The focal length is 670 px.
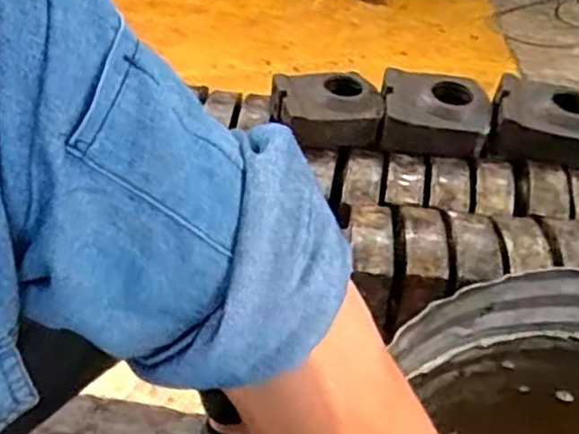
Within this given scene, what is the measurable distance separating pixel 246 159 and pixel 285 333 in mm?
77

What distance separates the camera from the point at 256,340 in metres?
0.280

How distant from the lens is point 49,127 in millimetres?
220

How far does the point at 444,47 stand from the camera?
198.6 cm

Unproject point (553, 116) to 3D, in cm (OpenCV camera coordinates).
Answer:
(46.2, -17.8, 121.8)

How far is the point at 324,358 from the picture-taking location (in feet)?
0.993

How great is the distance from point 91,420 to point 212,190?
2.600 feet

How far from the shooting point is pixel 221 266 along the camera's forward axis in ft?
0.901

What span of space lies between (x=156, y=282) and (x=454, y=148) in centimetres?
102.3

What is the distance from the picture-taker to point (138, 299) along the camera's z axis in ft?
0.883

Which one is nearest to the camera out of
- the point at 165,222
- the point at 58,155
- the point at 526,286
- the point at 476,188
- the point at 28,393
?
the point at 58,155

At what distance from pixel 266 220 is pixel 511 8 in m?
2.327

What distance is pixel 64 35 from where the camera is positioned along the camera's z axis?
0.221 meters

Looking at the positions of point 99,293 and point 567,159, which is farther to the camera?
point 567,159

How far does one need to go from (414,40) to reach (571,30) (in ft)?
2.144

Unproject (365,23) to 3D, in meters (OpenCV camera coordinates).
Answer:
(0.234, -0.605, 2.104)

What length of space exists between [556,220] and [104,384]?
777 mm

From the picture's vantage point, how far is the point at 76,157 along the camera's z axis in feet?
0.761

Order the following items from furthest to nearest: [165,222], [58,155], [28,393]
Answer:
[28,393] → [165,222] → [58,155]

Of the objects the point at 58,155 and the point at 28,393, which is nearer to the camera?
the point at 58,155

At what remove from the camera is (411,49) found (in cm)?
196.2

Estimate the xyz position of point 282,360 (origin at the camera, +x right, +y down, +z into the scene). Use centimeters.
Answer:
(-0.4, 6.0, 28.6)
